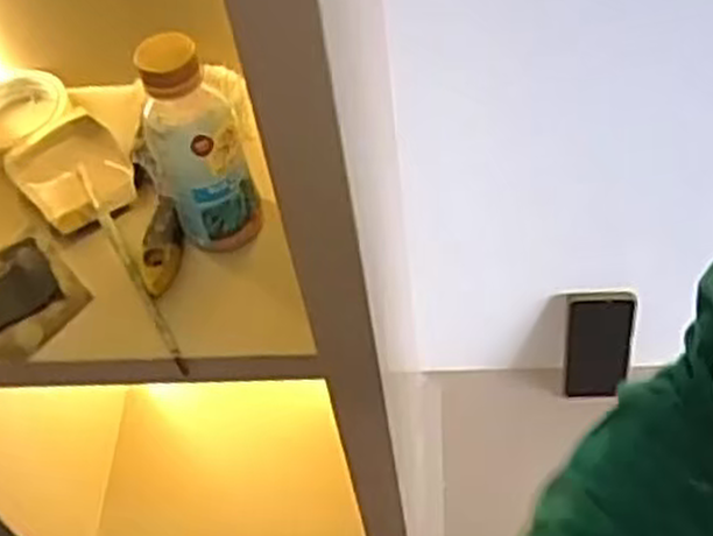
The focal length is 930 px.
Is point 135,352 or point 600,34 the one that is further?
point 600,34

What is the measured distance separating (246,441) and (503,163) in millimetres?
419

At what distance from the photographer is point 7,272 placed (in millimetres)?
698

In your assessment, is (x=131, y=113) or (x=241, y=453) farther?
(x=241, y=453)

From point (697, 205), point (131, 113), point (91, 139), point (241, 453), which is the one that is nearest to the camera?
point (91, 139)

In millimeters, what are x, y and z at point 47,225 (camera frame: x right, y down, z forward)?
(-238, -33, 723)

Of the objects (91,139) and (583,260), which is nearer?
(91,139)

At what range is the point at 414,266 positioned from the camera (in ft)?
3.343

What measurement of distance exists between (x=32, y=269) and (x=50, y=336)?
0.195 ft

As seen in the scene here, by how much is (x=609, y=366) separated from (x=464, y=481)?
0.230 m

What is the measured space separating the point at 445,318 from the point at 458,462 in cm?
19.6

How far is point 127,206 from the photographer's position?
0.734 m

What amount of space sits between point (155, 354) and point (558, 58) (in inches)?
16.11

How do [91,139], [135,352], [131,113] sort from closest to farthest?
[135,352] < [91,139] < [131,113]

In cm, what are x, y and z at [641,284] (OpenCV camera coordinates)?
(32.0, 1.9, 103.9)

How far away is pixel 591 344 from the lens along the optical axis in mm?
1103

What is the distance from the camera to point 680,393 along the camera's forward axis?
473 millimetres

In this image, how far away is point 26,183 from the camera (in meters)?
0.731

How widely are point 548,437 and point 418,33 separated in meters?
0.623

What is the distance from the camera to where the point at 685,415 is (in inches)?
18.46

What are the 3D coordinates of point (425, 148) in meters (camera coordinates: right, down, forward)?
(0.065, -0.112, 0.874)

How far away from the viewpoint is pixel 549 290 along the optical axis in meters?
1.051

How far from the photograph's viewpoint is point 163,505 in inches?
40.45
